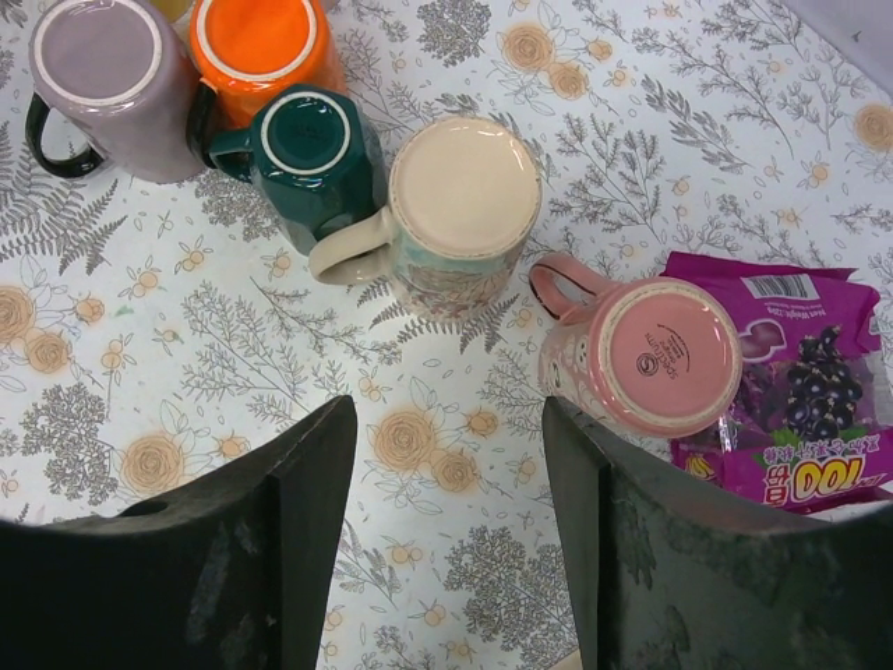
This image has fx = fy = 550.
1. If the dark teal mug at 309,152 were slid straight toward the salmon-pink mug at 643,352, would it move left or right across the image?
right
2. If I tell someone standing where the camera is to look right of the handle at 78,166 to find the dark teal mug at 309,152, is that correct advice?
yes
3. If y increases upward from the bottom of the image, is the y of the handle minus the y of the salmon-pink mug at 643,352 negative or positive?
positive
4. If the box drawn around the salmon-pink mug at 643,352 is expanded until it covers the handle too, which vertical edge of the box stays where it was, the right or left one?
right
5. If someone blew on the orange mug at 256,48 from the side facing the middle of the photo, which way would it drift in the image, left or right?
left
